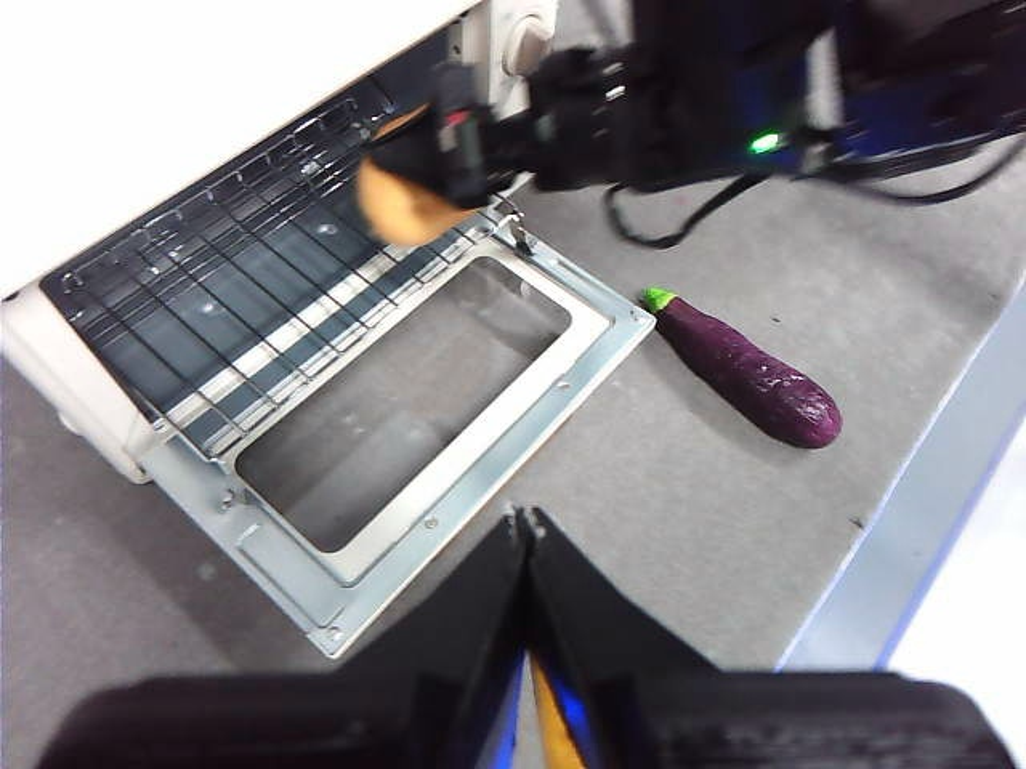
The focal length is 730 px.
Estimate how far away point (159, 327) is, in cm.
48.0
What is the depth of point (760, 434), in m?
0.50
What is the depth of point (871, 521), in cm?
47.5
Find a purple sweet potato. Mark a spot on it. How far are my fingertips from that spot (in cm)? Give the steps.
Where the fingertips would meet: at (530, 560), depth ≈ 12.3 cm
Purple sweet potato: at (746, 369), depth ≈ 49.1 cm
Forward = object depth - fingertip depth = 49.1 - 12.3 = 36.8 cm
Right of the fingertips ≈ 14.8 cm
Down from the fingertips ≈ -4.1 cm
Total distance = sqrt(forward^2 + right^2 + down^2) = sqrt(36.8^2 + 14.8^2 + (-4.1)^2) = 39.9 cm
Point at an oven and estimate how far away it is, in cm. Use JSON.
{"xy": [241, 369], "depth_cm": 45.3}
